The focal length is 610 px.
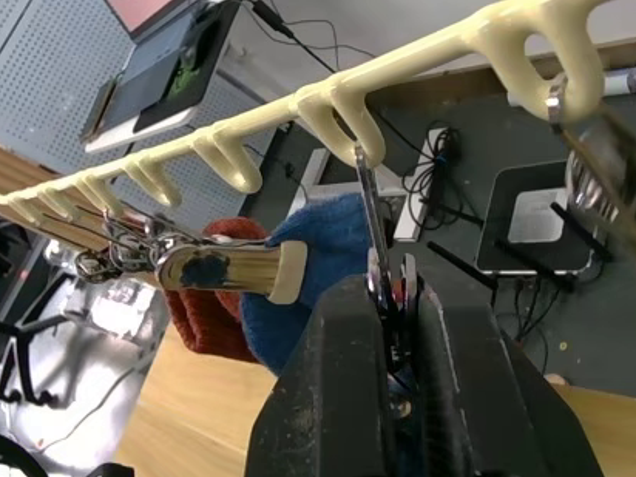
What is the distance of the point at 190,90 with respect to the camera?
107.3 centimetres

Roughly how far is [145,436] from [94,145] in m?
0.938

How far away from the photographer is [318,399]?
67 millimetres

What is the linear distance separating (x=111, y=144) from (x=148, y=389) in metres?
0.775

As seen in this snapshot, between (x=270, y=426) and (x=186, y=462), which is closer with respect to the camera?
(x=270, y=426)

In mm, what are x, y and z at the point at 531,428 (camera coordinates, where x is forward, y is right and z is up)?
(64, 23, -20)

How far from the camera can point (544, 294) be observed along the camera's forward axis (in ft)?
3.463

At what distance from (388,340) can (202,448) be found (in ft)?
1.551

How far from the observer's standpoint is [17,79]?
157.9cm

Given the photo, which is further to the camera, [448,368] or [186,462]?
[186,462]

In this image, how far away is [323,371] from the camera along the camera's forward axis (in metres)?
0.070

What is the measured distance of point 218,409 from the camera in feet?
1.741

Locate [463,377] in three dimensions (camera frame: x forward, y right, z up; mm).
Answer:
(69, 17, -16)

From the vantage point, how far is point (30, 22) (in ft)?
5.180

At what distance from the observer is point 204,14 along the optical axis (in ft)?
3.873

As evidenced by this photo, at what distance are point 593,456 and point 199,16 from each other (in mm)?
1243

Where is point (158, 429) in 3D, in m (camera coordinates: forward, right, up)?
(0.590, -0.154, -0.185)

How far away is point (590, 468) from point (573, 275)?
3.373 feet

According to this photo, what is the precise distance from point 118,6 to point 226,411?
3.858ft

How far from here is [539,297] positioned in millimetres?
1060
